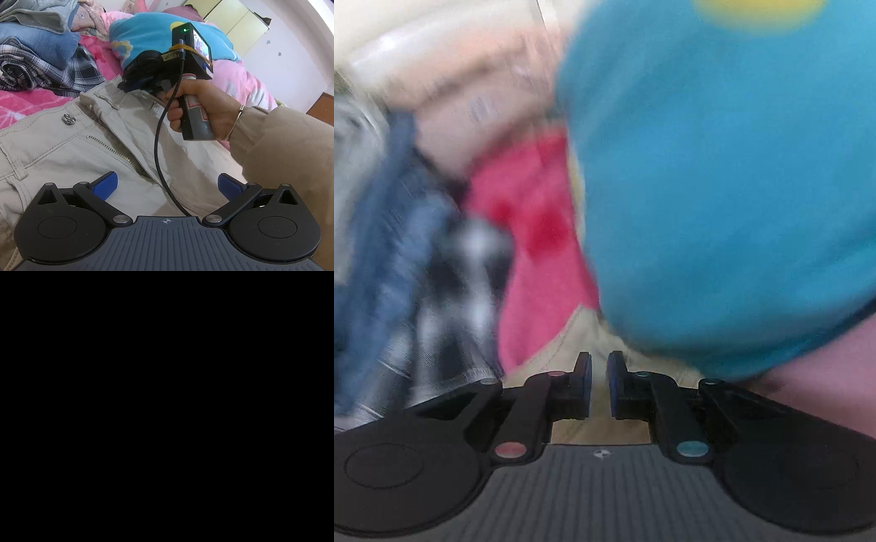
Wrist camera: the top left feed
What depth would a depth sensor at the camera report for point <222, 148>? Use mm. Roughly is fine. Format: JSON
Answer: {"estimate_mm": 398}
From the camera's point of view, is the blue pillow at pixel <146, 29> more than 800 mm away? Format: JSON
Answer: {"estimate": false}
Hey, which is nearer the camera, the metal button at pixel <68, 119> or point <244, 24>? Format: JSON
Answer: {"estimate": "metal button at pixel <68, 119>"}
